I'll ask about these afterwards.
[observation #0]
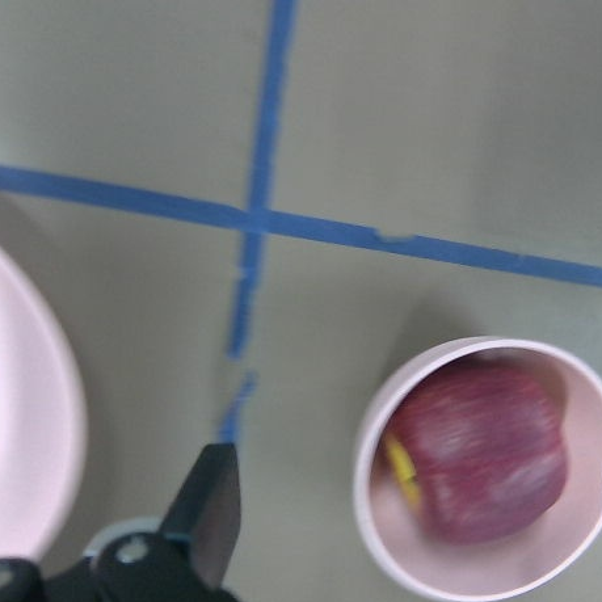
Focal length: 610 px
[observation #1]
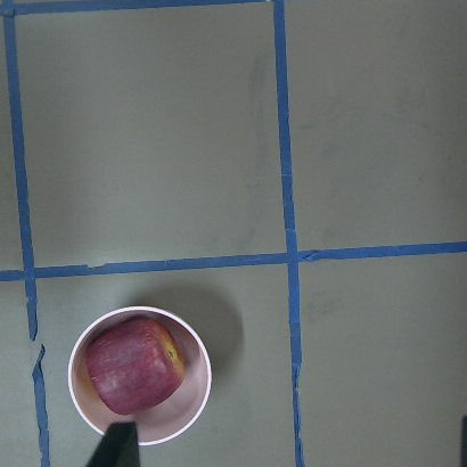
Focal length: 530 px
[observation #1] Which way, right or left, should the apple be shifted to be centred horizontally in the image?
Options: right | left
right
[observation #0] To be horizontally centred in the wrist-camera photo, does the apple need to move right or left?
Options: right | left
left
